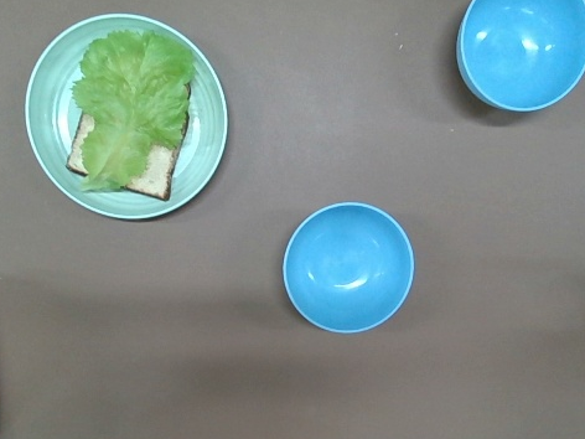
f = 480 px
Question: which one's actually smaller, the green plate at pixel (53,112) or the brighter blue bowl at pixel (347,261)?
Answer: brighter blue bowl

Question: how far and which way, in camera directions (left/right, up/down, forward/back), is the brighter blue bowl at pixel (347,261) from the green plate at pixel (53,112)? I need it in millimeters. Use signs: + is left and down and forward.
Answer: -304, +150, +45

